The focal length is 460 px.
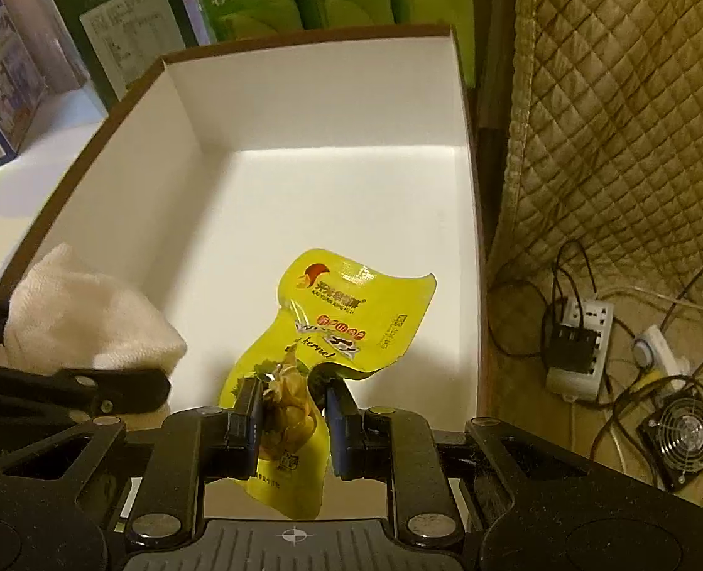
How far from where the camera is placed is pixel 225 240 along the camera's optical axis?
1.162 ft

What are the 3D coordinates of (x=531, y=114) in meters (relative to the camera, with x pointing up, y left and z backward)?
(0.192, -0.211, -0.487)

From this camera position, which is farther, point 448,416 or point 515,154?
point 515,154

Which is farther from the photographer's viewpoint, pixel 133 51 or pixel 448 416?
pixel 133 51

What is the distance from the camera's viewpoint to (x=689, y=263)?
59.8cm

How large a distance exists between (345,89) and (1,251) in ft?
1.293

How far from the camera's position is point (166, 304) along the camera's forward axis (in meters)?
0.323

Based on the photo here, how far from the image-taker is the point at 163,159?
1.192 feet

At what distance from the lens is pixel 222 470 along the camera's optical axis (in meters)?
0.090

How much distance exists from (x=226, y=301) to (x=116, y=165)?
12.9 cm

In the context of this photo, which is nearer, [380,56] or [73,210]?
[73,210]

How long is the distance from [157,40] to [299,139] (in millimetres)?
202

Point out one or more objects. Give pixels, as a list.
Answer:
- crinkled yellow foil snack pouch (342, 327)

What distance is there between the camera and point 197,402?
27.4 centimetres

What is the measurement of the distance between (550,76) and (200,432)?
1.688ft

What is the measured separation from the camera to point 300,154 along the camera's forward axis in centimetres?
41.5

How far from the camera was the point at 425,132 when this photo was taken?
1.273ft

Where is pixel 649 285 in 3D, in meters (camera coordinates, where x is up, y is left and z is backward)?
(-0.002, -0.485, -0.651)
